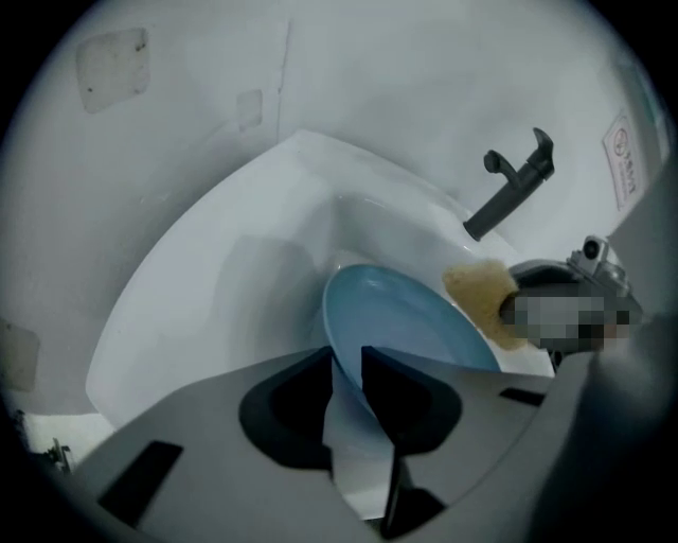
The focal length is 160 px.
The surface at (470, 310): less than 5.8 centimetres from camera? no
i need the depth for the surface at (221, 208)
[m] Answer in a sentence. The surface at (221, 208) lies at roughly 0.112 metres from the camera.
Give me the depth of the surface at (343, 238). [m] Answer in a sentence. Along the camera's viewing axis, the surface at (343, 238) is 0.234 metres out.
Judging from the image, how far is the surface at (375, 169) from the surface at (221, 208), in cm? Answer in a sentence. Taking depth into account, the surface at (375, 169) and the surface at (221, 208) are 21.7 centimetres apart.
